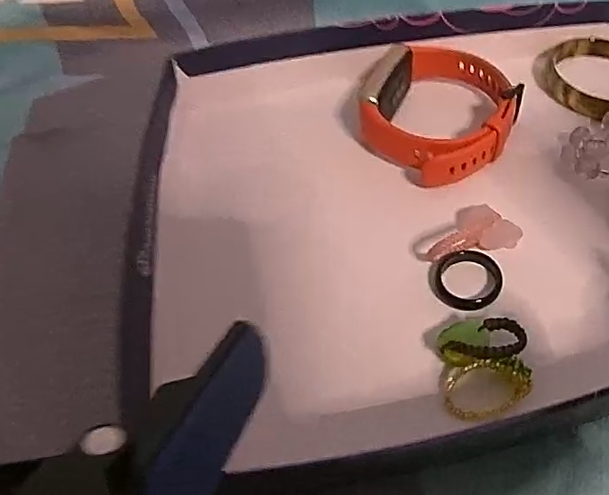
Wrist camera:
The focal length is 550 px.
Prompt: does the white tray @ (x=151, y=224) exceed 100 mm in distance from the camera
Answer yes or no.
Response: yes

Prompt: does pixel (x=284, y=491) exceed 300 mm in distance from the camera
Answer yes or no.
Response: no

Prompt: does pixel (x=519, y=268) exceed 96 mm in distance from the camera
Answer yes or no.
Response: yes

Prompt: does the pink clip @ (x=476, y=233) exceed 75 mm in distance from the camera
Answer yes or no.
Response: yes

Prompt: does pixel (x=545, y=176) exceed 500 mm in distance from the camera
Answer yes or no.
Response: no

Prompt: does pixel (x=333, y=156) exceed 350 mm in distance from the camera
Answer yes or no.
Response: no

